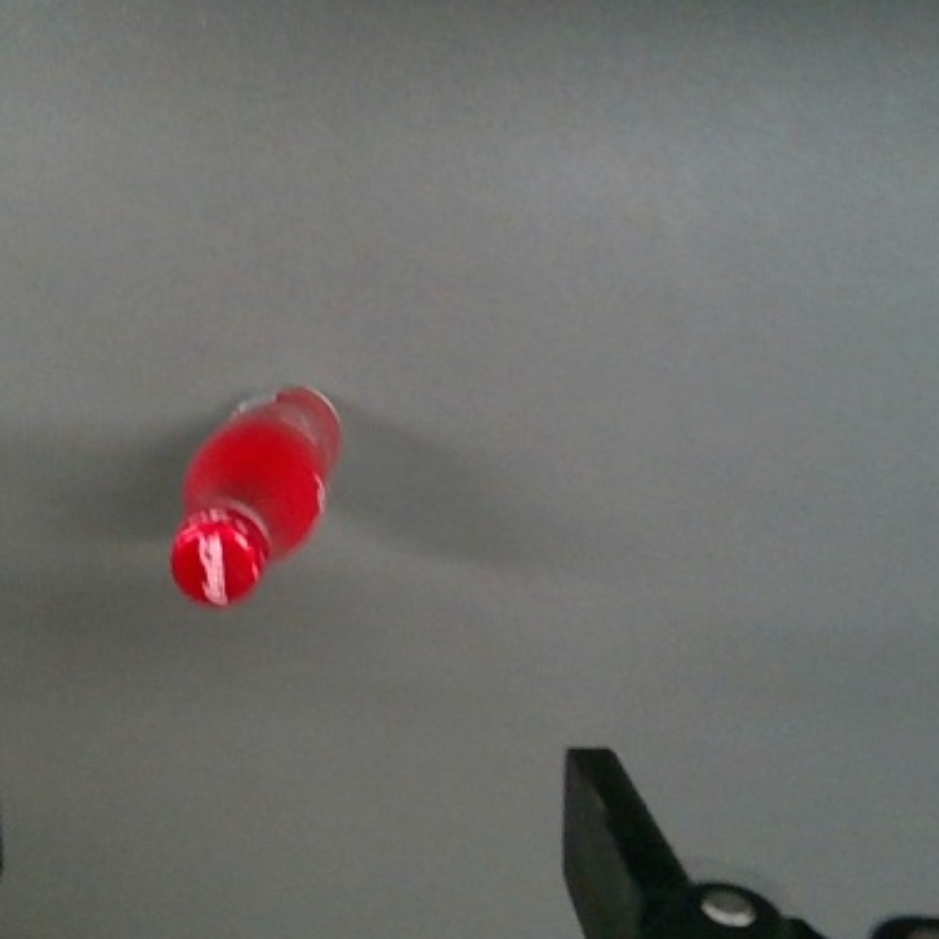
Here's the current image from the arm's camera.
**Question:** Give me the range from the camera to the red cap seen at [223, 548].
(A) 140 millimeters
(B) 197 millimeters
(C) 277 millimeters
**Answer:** C

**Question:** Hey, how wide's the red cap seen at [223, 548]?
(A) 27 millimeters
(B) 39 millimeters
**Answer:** A

